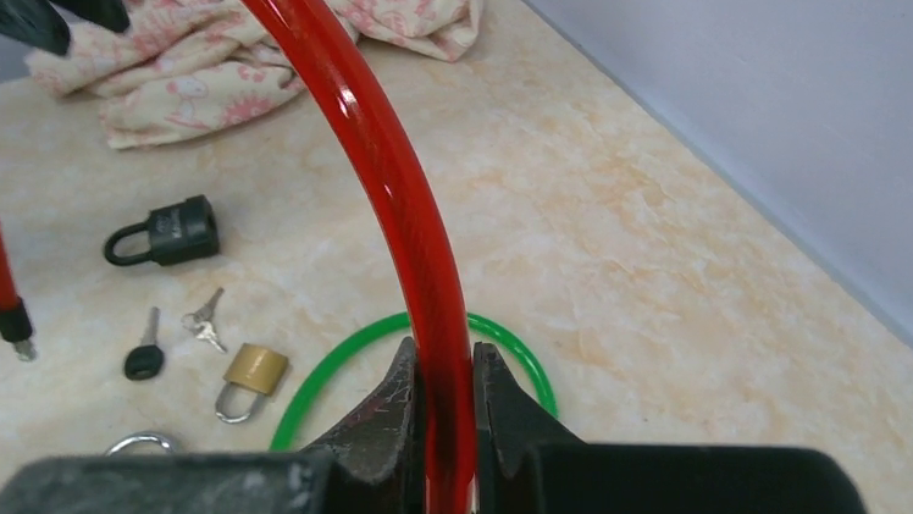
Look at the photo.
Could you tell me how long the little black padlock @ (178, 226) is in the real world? close to 9.2 cm
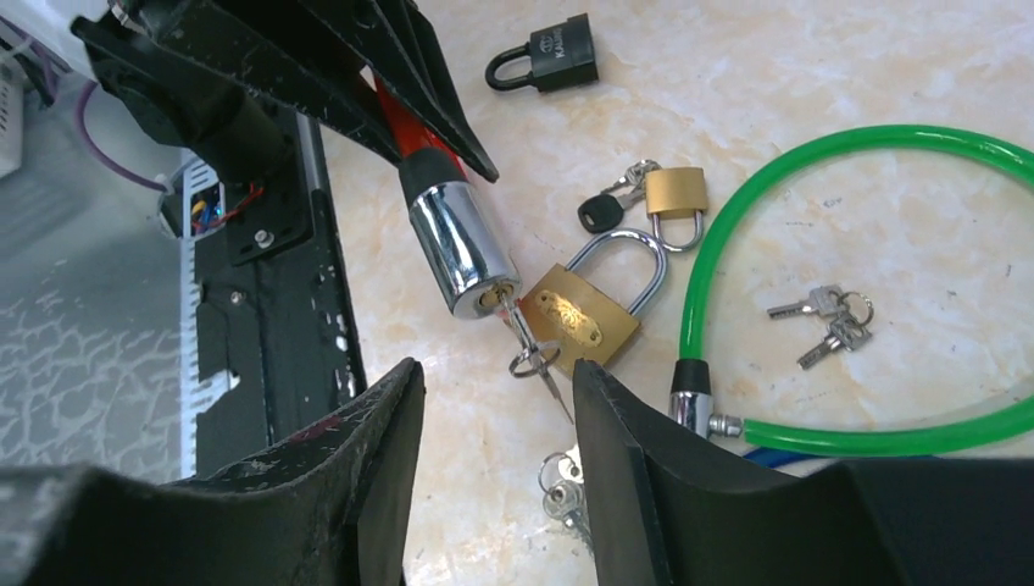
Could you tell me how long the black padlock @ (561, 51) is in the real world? close to 8.8 cm
